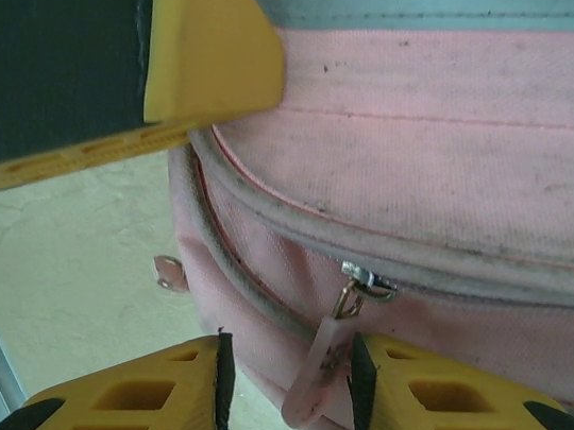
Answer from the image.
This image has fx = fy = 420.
### Do you think the spot at pixel <395, 139> or the spot at pixel <220, 51> is closer to the camera?
The spot at pixel <220, 51>.

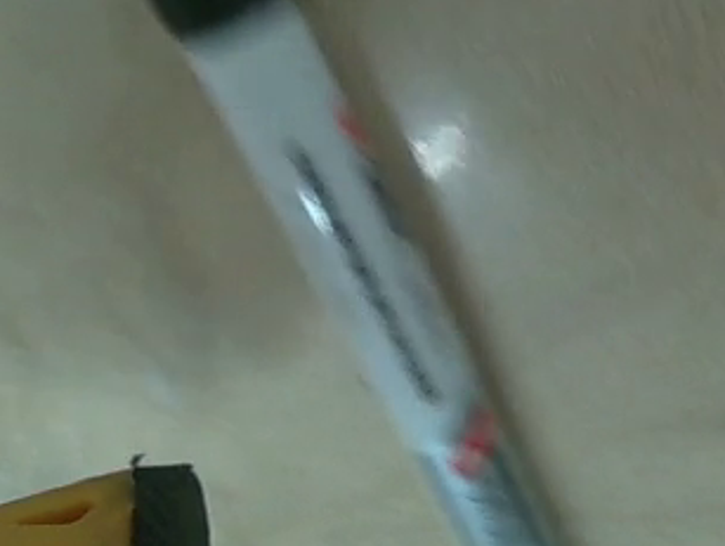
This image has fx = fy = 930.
### Do you think the spot at pixel <88, 452> or the spot at pixel <700, 88> is closer to the camera?
The spot at pixel <700, 88>.

